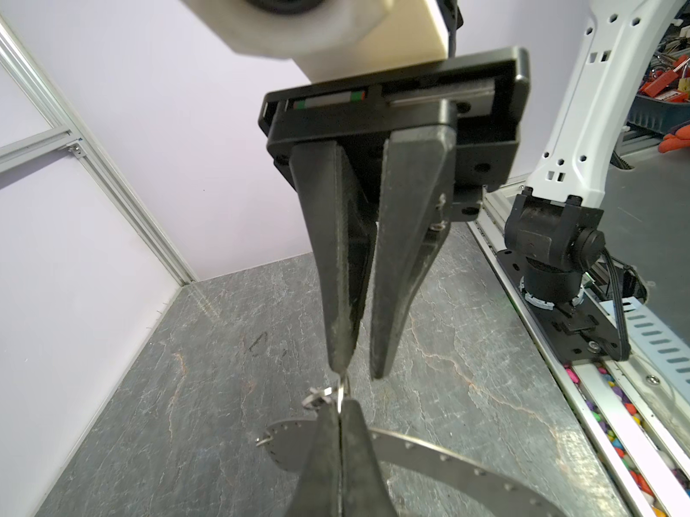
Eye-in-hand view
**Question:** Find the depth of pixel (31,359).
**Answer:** About 456 millimeters

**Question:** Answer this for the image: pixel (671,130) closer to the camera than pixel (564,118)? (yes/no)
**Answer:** No

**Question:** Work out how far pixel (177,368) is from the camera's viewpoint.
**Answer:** About 529 millimeters

